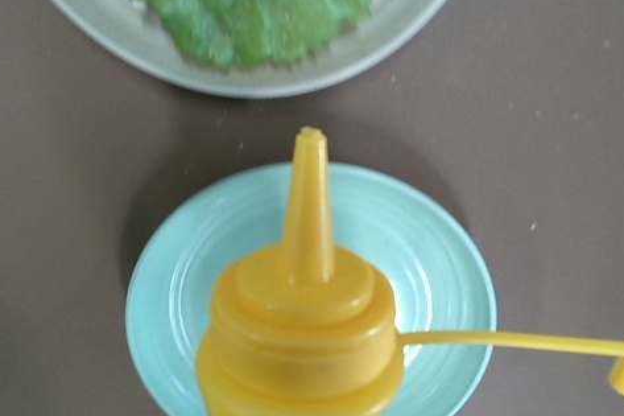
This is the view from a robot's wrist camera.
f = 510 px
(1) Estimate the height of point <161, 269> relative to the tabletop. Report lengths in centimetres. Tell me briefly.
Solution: Its height is 2.0 cm.
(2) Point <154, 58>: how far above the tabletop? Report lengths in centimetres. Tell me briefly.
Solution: Its height is 2.1 cm.
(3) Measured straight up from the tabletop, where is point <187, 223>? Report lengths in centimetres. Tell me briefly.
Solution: Its height is 2.2 cm.
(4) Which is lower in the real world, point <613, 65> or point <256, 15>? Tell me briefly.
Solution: It's point <613, 65>.
